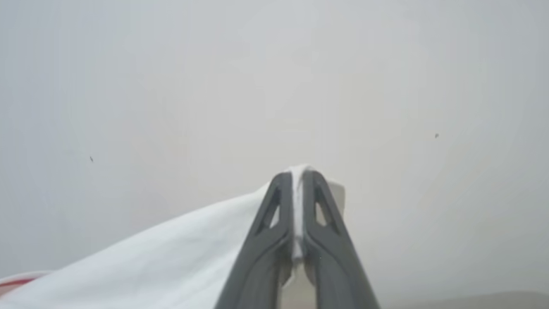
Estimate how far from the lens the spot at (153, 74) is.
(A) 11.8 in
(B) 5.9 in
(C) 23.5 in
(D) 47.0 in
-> (C)
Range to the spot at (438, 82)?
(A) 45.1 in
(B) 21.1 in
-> (B)
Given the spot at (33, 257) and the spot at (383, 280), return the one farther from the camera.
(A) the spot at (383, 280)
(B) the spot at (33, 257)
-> (B)
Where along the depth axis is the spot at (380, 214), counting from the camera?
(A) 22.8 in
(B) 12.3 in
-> (A)
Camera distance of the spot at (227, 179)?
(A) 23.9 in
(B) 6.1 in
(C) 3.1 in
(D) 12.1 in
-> (A)
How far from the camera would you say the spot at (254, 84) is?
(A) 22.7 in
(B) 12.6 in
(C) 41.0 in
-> (A)
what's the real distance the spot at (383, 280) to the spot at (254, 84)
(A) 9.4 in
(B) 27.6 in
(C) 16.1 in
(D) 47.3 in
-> (C)
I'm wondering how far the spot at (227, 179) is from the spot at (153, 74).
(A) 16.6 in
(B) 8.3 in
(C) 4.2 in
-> (B)
